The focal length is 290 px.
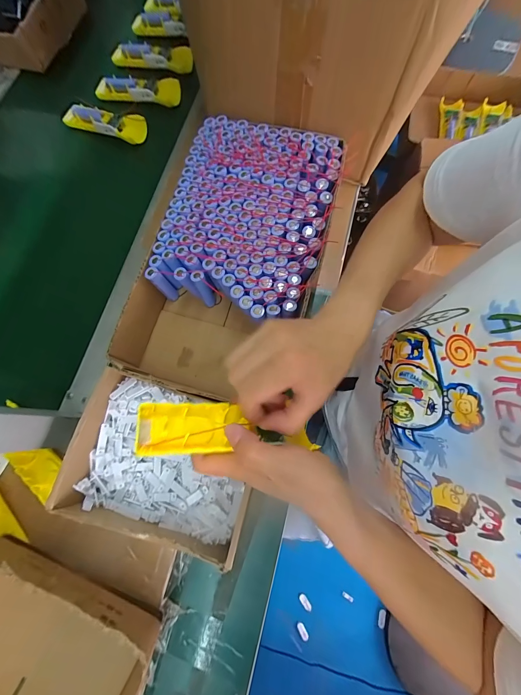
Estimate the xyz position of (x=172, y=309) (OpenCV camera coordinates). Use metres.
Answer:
(-0.134, -0.058, 0.438)

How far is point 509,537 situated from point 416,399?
10.1 centimetres

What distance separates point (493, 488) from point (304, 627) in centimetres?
112.9

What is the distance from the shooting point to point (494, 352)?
197 mm

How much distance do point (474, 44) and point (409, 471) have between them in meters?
1.172

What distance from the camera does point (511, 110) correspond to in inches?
27.50

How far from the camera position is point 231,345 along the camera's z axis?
1.385 ft

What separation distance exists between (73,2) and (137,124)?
0.980 ft

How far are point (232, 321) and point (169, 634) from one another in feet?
1.298

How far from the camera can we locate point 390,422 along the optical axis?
0.862ft

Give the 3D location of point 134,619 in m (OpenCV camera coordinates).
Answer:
(-0.132, 0.285, 0.302)

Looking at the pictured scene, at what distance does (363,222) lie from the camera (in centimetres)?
121.6

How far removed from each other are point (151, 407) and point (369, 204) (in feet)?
4.313

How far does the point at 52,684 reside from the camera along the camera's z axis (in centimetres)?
32.3

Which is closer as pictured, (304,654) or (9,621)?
(9,621)

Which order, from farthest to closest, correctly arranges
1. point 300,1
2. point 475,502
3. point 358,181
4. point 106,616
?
point 358,181 > point 300,1 > point 106,616 > point 475,502

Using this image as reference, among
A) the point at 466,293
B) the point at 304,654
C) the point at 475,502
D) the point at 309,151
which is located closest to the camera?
the point at 475,502

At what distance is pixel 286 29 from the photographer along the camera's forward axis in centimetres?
33.9

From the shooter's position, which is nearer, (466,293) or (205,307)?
(466,293)

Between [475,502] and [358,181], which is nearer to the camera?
[475,502]

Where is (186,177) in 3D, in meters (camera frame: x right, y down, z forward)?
(-0.108, -0.247, 0.418)

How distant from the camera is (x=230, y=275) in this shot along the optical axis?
0.382 m

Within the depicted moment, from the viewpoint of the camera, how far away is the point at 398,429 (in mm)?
250
